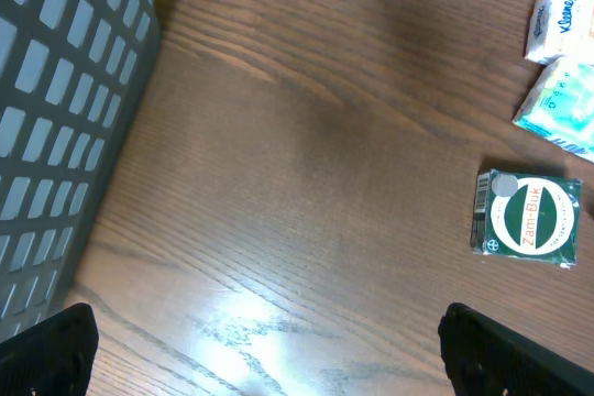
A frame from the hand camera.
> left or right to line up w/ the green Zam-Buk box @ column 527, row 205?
Right
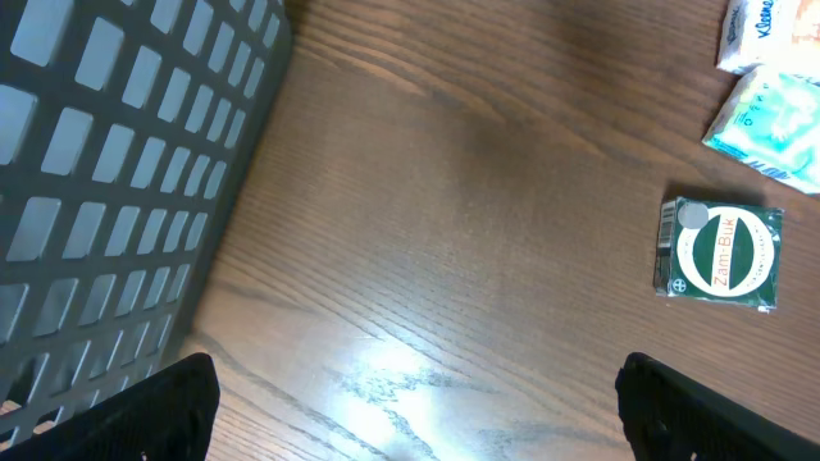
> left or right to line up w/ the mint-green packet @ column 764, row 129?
Right
